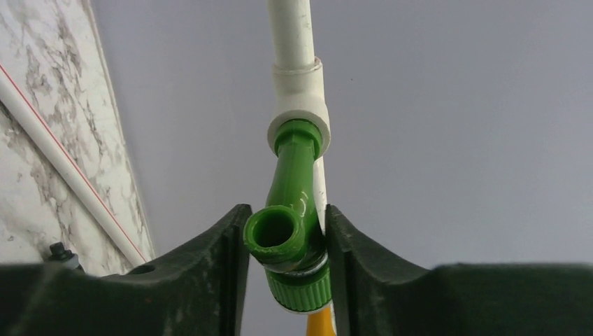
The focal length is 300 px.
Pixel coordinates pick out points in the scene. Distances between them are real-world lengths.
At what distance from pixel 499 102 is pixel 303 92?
57.9 cm

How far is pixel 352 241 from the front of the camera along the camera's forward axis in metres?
0.094

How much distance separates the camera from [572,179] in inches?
24.62

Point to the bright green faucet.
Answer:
(292,211)

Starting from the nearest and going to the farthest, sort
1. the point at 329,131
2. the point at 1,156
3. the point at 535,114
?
1. the point at 329,131
2. the point at 1,156
3. the point at 535,114

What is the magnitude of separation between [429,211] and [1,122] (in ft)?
2.432

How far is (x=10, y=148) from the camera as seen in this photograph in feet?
1.274

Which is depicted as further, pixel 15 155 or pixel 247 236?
pixel 15 155

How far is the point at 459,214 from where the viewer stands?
66.4 centimetres

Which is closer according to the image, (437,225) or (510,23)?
(510,23)

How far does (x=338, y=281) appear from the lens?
0.094 metres

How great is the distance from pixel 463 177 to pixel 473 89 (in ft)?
0.596

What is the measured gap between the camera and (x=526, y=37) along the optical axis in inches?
22.16

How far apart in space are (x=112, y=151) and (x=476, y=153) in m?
0.740

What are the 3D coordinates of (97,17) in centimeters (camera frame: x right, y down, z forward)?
(-40.0, -30.2, 59.7)

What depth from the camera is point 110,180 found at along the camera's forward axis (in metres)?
0.578

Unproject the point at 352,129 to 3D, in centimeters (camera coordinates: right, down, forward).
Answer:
(11.3, -8.4, 63.2)

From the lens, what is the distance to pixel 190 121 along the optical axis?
64.2 centimetres
